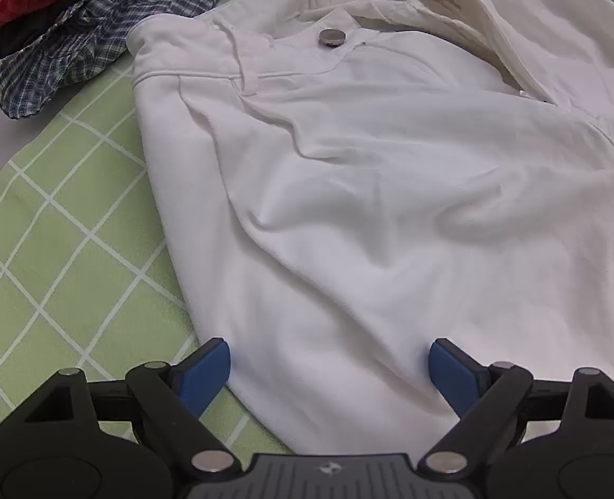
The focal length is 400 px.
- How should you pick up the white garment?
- Pinch a fold of the fabric gently between your fingers and lift it slowly so it doesn't snag.
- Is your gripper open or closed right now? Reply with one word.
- Open
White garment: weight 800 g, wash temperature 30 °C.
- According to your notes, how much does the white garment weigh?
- 800 g
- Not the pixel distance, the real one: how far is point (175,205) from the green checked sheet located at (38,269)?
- 95mm
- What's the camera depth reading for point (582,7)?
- 225mm
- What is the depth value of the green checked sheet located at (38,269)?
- 178mm
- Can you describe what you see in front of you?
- A white garment with a metal button lies on a green sheet with white grid lines, with a dark checked cloth and a bit of red fabric in the top left corner and two blue-tipped gripper fingers at the bottom.
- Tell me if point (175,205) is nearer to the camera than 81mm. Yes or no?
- no
